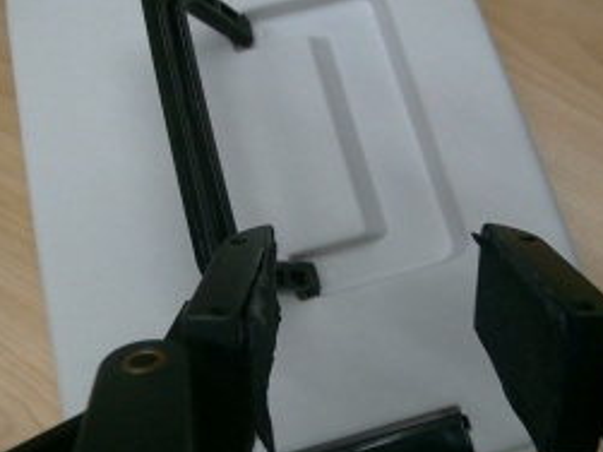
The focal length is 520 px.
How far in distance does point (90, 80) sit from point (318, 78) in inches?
3.49

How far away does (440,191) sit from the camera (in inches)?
7.25

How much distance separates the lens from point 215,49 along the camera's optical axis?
20.5 centimetres

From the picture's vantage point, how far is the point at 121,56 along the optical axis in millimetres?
209

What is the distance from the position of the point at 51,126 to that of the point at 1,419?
0.110m

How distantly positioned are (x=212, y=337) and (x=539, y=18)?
0.208 m

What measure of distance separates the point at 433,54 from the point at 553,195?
0.068 m

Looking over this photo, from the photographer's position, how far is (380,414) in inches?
6.53

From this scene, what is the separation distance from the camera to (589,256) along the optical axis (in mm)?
188

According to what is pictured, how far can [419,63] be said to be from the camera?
19.2 cm

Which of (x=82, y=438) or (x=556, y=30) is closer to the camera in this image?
(x=82, y=438)

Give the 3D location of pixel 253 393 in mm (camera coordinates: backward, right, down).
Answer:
(-75, -7, 24)

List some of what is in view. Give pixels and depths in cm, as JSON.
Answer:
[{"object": "black handle", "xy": [190, 121], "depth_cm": 14.9}]

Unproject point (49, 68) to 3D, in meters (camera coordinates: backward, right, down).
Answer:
(-0.211, -0.098, -0.062)

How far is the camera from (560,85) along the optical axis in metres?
0.205

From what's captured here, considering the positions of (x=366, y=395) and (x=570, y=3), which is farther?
(x=570, y=3)

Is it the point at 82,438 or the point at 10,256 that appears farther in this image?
the point at 10,256

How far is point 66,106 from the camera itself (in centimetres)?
20.6
